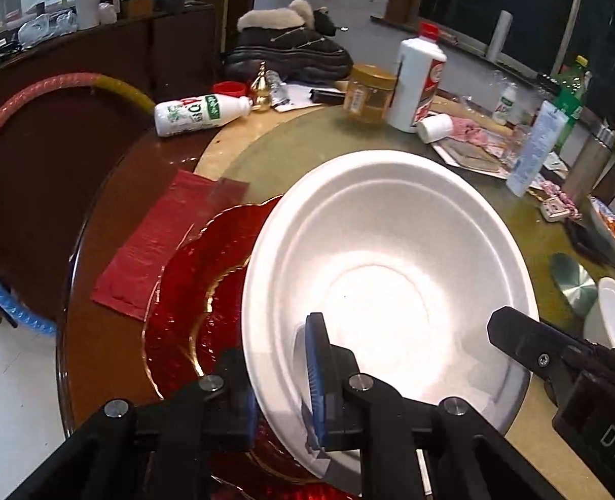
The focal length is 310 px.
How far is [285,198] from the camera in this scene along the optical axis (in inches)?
4.15

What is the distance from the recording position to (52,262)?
0.823 m

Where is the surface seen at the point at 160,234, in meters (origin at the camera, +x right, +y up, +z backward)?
(-0.133, 0.014, -0.262)

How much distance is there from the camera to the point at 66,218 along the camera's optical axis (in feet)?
2.743

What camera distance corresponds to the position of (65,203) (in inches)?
31.98

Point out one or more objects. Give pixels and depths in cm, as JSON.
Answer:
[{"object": "red sheet", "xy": [163, 244], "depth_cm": 25.6}, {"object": "white foam bowl", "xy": [382, 263], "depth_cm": 15.1}]

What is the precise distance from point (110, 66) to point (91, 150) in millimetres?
315

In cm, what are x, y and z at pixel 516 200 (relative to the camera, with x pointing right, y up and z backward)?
(33.7, 7.5, -41.4)

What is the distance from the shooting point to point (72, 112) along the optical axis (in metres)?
0.707

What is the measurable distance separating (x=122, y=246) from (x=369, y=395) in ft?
0.831

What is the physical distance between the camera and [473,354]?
134 mm

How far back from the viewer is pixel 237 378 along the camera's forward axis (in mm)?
81

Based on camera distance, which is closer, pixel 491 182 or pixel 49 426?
pixel 491 182

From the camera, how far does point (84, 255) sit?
243 millimetres

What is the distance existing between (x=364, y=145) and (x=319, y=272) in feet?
1.202

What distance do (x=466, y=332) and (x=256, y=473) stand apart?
118 millimetres

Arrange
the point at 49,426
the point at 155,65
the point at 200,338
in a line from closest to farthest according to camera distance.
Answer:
the point at 200,338, the point at 49,426, the point at 155,65

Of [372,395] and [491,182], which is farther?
[491,182]
